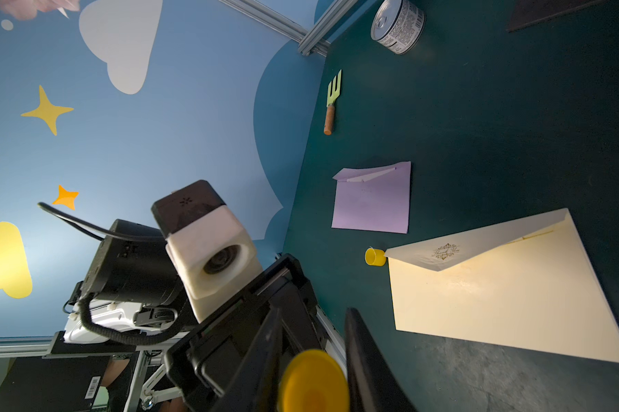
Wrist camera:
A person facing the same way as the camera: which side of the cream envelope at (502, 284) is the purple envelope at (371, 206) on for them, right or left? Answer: left
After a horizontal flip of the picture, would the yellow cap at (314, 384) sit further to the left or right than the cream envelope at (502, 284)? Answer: right
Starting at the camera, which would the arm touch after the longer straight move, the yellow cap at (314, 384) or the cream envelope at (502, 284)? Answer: the cream envelope
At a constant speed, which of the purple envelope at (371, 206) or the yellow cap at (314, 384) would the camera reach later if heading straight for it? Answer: the purple envelope
